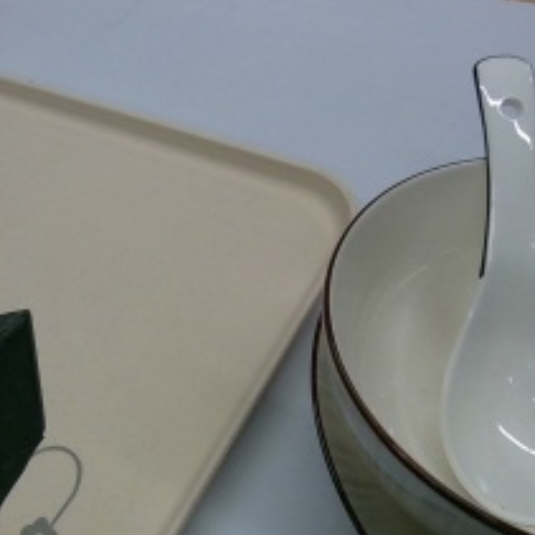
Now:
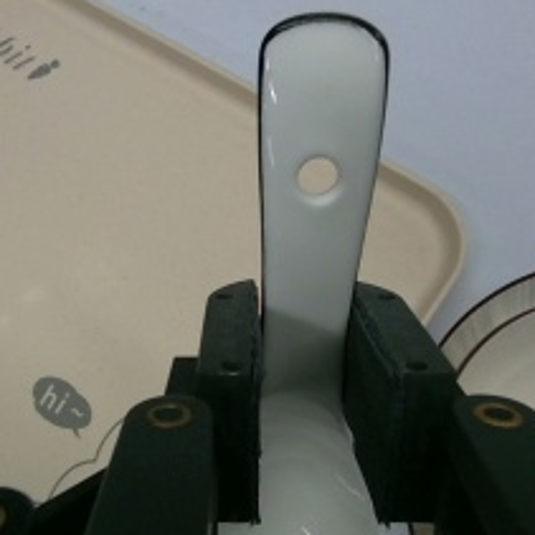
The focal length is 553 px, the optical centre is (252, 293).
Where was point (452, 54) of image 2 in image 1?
[320, 82]
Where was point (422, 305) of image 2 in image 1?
[321, 270]
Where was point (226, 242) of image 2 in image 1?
[109, 242]
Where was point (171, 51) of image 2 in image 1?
[55, 100]
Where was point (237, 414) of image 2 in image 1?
on the gripper
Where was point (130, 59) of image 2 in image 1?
[16, 113]
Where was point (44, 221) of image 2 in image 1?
out of view
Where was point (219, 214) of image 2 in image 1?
[101, 220]
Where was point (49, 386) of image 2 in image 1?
out of view
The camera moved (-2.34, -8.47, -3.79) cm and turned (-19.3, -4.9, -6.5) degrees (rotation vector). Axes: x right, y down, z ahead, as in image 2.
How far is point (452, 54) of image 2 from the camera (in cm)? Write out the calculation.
Same point in image 1: (320, 82)
Lens distortion: small
Corrected for the turn = (320, 82) rotated by (19.3, 4.9, 6.5) degrees = (431, -165)
Parallax in y = -165 - 54 = -219 px
Pixels from centre = -165 - 293 = -458 px
Depth = (focal length × move down - pixels from centre × move ahead) / parallax = (553 × (-8.47) - (-458) × (-3.79)) / (-219) = (-4683.91 - 1735.82) / (-219) = -6419.73 / (-219) = 29.3 cm
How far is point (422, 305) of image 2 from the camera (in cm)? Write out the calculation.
Same point in image 1: (321, 270)
Lens distortion: small
Corrected for the turn = (321, 270) rotated by (19.3, 4.9, 6.5) degrees = (391, 83)
Parallax in y = 83 - 305 = -222 px
Pixels from centre = 83 - 293 = -210 px
Depth = (focal length × move down - pixels from centre × move ahead) / parallax = (553 × (-8.47) - (-210) × (-3.79)) / (-222) = (-4683.91 - 795.9) / (-222) = -5479.81 / (-222) = 24.7 cm
